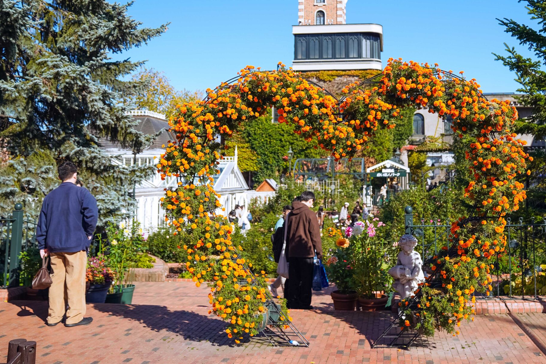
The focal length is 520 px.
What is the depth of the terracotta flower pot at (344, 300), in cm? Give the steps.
Edges: (331, 296), (358, 296)
Physical size ≈ 35.7 cm
Size in the image = 358 - 331 = 27 px
Distance = focal length × physical size / size in the image = 520 × 35.7 / 27 = 687.6 cm
